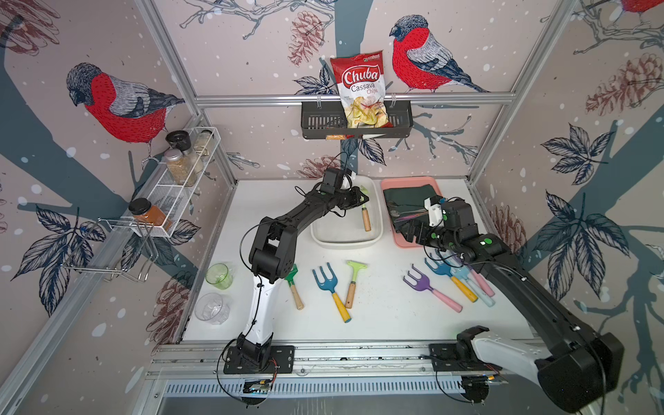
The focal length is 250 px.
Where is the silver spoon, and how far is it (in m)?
(394, 213), 1.069 m
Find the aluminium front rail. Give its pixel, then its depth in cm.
(313, 361), 75.7 cm
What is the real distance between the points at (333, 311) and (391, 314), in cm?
19.4
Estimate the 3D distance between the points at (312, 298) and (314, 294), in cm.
2.0
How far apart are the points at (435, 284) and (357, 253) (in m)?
0.296
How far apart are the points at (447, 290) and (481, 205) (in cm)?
50.7
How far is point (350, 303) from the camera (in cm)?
83.8
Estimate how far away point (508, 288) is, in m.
0.489
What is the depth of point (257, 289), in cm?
60.3
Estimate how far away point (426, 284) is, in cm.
89.1
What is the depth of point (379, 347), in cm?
78.0
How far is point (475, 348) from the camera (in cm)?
63.2
